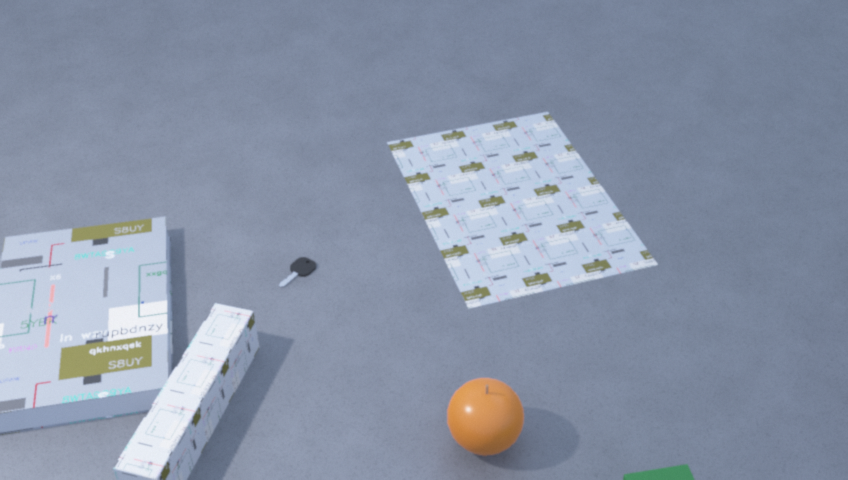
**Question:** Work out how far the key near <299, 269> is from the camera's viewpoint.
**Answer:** ~1061 millimeters.

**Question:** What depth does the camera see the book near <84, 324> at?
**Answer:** ~968 millimeters.

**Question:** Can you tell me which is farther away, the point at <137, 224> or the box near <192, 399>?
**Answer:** The point at <137, 224>.

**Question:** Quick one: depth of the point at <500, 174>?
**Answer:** ~1185 millimeters.

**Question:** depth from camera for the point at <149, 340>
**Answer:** ~952 millimeters.

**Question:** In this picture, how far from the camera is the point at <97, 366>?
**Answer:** ~928 millimeters.

